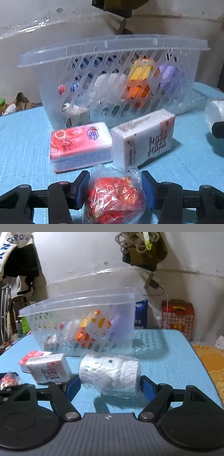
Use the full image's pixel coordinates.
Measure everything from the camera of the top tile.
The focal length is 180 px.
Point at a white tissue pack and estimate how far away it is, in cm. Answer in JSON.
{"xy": [146, 139], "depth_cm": 17.2}
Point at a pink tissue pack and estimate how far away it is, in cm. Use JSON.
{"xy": [79, 145], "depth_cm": 19.1}
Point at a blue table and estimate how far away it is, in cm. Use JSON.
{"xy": [1, 156], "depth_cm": 22.7}
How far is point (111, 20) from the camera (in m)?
0.847
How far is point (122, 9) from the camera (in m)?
0.670
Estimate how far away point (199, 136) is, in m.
0.235
